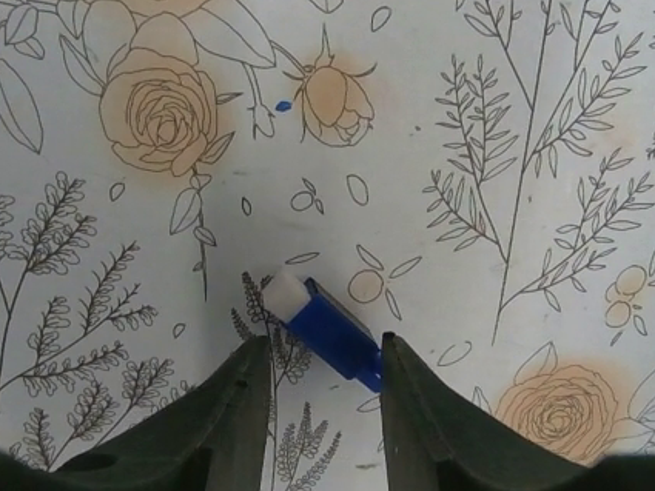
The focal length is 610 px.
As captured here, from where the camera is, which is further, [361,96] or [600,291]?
[600,291]

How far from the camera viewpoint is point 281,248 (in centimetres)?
15.0

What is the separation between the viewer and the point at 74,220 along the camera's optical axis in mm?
139

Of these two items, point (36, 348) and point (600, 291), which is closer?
point (36, 348)

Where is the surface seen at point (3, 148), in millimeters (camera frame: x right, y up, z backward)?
(-71, 21, -133)

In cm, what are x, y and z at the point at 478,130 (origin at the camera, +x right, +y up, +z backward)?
(3.7, 2.8, -14.9)

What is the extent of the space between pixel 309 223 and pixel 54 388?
0.250 ft

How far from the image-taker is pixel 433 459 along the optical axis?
0.229 feet

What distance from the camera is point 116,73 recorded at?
132 mm

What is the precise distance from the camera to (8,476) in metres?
0.036

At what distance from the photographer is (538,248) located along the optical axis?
0.161 meters

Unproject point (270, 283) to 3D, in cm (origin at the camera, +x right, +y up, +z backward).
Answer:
(-1.4, -1.0, -15.1)

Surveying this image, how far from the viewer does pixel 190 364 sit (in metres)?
0.155

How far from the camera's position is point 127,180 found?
13.9 centimetres

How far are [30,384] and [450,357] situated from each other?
0.360 ft

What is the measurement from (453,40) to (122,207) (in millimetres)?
86

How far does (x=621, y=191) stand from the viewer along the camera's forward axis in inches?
6.33

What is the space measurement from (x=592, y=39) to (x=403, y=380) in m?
0.099

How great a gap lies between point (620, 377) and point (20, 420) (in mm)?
168

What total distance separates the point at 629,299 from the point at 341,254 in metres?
0.086
